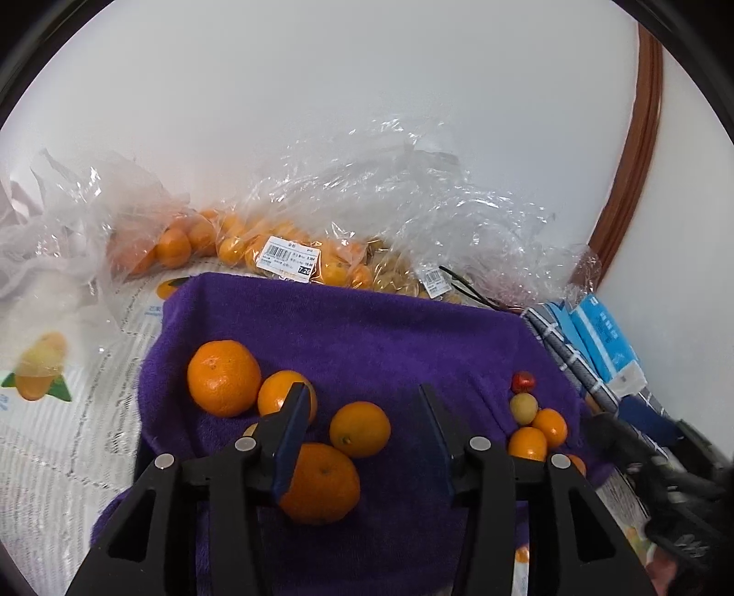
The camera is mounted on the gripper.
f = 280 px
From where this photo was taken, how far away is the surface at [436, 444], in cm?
Looking through the camera, the surface at [436, 444] is about 8.0 cm away.
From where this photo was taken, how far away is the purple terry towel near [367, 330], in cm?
Looking through the camera, the purple terry towel near [367, 330] is about 23.8 cm away.
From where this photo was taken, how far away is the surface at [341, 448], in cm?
Looking through the camera, the surface at [341, 448] is about 13.3 cm away.
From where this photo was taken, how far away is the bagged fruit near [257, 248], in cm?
Looking through the camera, the bagged fruit near [257, 248] is about 26.5 cm away.
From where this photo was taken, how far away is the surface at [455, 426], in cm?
Looking through the camera, the surface at [455, 426] is about 8.6 cm away.
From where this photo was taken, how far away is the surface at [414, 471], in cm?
Looking through the camera, the surface at [414, 471] is about 15.3 cm away.
